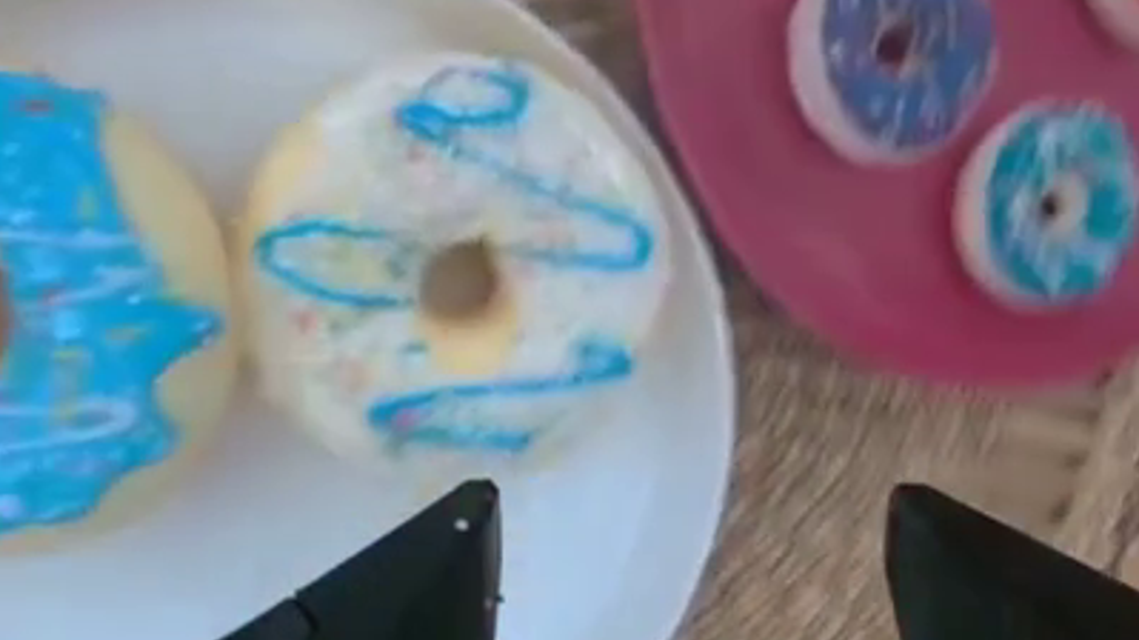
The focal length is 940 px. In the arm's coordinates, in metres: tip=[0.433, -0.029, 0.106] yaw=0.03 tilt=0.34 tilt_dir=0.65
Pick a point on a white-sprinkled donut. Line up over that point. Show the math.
White-sprinkled donut: pixel (455, 258)
Where the gripper would land: (567, 419)
Error right in the picture ≈ -0.020 m
Error up in the picture ≈ 0.031 m
Picture right, in the arm's axes = (cos(yaw), sin(yaw)) = (cos(0.03), sin(0.03)) = (1.000, 0.030)
Picture up, in the arm's axes = (-sin(yaw), cos(yaw)) = (-0.030, 1.000)
Move = error right × picture right + error up × picture up = -0.020 × (1.000, 0.030) + 0.031 × (-0.030, 1.000) = (-0.021, 0.030) m
New position = tip + move = (0.433, -0.029) + (-0.021, 0.030) = (0.412, 0.001) m
Distance to move = √((-0.021)² + 0.030²) = 0.037 m
Lined up before the move (within 0.02 m)? 0.037 ≥ 0.02, so no
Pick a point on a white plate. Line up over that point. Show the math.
White plate: pixel (663, 444)
Where the gripper would land: (567, 419)
Error right in the picture ≈ 0.027 m
Error up in the picture ≈ -0.011 m
Picture right, in the arm's axes = (cos(yaw), sin(yaw)) = (cos(0.03), sin(0.03)) = (1.000, 0.030)
Picture up, in the arm's axes = (-sin(yaw), cos(yaw)) = (-0.030, 1.000)
Move = error right × picture right + error up × picture up = 0.027 × (1.000, 0.030) + (-0.011) × (-0.030, 1.000) = (0.027, -0.010) m
New position = tip + move = (0.433, -0.029) + (0.027, -0.010) = (0.460, -0.039) m
Distance to move = √(0.027² + (-0.010)²) = 0.029 m
Lined up before the move (within 0.02 m)? 0.029 ≥ 0.02, so no
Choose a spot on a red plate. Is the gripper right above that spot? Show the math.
Red plate: pixel (852, 272)
Where the gripper would land: (567, 419)
Error right in the picture ≈ 0.074 m
Error up in the picture ≈ 0.026 m
Picture right, in the arm's axes = (cos(yaw), sin(yaw)) = (cos(0.03), sin(0.03)) = (1.000, 0.030)
Picture up, in the arm's axes = (-sin(yaw), cos(yaw)) = (-0.030, 1.000)
Move = error right × picture right + error up × picture up = 0.074 × (1.000, 0.030) + 0.026 × (-0.030, 1.000) = (0.073, 0.028) m
New position = tip + move = (0.433, -0.029) + (0.073, 0.028) = (0.506, -0.001) m
Distance to move = √(0.073² + 0.028²) = 0.078 m
Lined up (within 0.02 m)? 0.078 ≥ 0.02, so no
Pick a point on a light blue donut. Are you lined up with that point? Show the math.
Light blue donut: pixel (1057, 195)
Where the gripper would land: (567, 419)
Error right in the picture ≈ 0.126 m
Error up in the picture ≈ 0.044 m
Picture right, in the arm's axes = (cos(yaw), sin(yaw)) = (cos(0.03), sin(0.03)) = (1.000, 0.030)
Picture up, in the arm's axes = (-sin(yaw), cos(yaw)) = (-0.030, 1.000)
Move = error right × picture right + error up × picture up = 0.126 × (1.000, 0.030) + 0.044 × (-0.030, 1.000) = (0.125, 0.048) m
New position = tip + move = (0.433, -0.029) + (0.125, 0.048) = (0.558, 0.019) m
Distance to move = √(0.125² + 0.048²) = 0.134 m
Lined up (within 0.02 m)? 0.134 ≥ 0.02, so no
